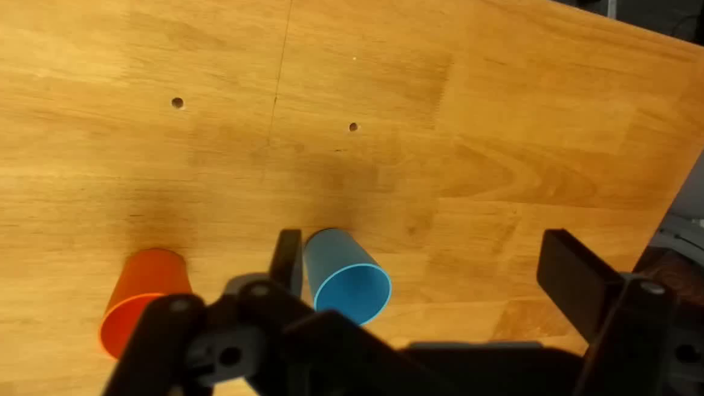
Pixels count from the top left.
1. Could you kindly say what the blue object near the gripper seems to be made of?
It seems to be made of plastic.
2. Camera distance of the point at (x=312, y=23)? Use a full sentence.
Measured from the camera, the point at (x=312, y=23) is 376 millimetres away.
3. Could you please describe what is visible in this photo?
An orange cup and a blue cup lie tipped toward the camera, near the dark fingers of a gripper. The surface beneath them has a couple of small holes in it, and a darker area can be seen beyond its edge on the right.
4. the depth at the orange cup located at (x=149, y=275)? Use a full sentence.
By my estimate, the orange cup located at (x=149, y=275) is 378 millimetres from the camera.
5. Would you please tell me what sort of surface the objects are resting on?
A wooden tabletop
